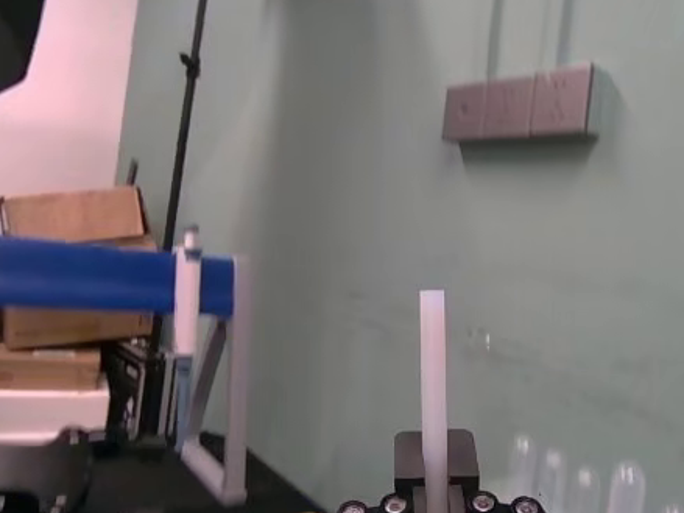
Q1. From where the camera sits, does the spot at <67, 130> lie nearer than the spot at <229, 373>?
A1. no

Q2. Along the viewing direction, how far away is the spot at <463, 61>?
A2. That's 3.2 ft.

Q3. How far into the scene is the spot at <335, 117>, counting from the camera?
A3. About 4.2 ft from the camera.

